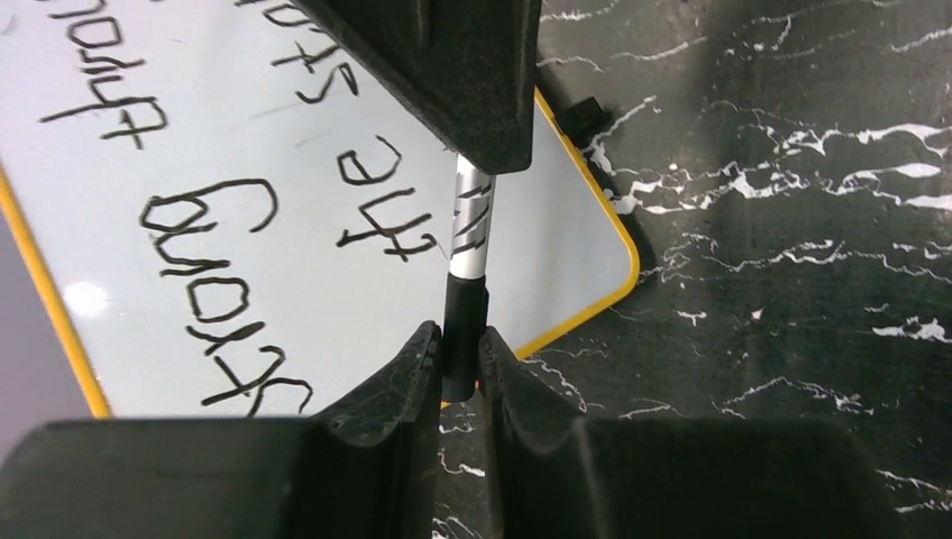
Exercise: find the lateral displacement from the fingertips to the whiteboard at <226, 191>. Round it.
5 inches left
Tell me how much farther the gripper must advance to line up with the whiteboard at <226, 191>. Round it.
~4 inches
